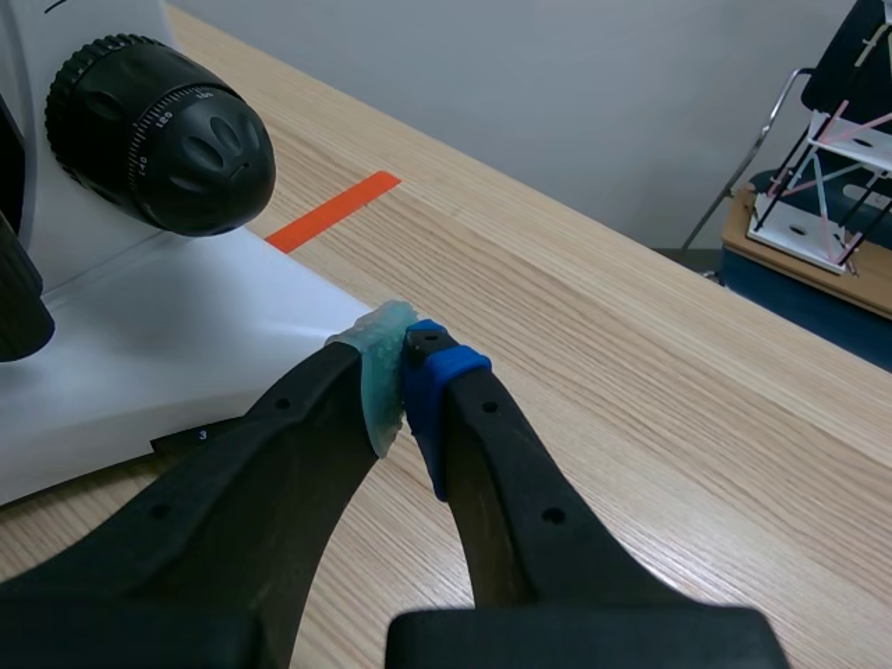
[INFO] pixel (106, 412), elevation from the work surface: 5 centimetres
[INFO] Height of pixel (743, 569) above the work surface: 0 centimetres
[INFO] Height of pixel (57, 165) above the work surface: 12 centimetres
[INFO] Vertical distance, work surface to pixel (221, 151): 14 centimetres
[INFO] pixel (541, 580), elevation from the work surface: 17 centimetres
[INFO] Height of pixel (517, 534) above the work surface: 17 centimetres
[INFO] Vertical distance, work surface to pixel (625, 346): 0 centimetres
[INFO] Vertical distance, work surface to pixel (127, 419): 4 centimetres
